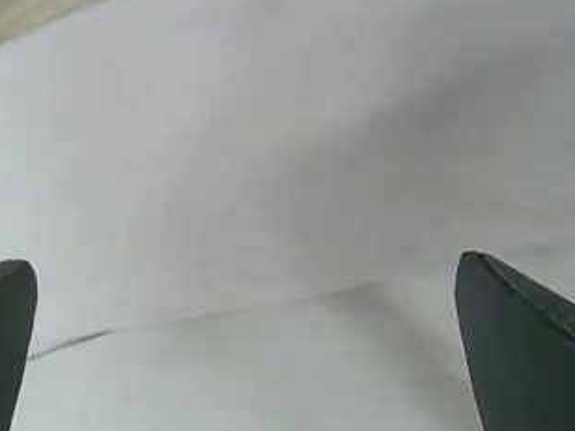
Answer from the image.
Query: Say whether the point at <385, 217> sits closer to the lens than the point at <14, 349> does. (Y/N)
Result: N
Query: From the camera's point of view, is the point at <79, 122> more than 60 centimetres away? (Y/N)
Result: N
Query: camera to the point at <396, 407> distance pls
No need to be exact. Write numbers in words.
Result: twenty-five centimetres
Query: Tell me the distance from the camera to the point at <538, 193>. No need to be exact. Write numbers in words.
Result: twenty-one centimetres
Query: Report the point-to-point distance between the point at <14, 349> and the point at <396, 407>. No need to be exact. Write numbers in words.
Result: fifteen centimetres
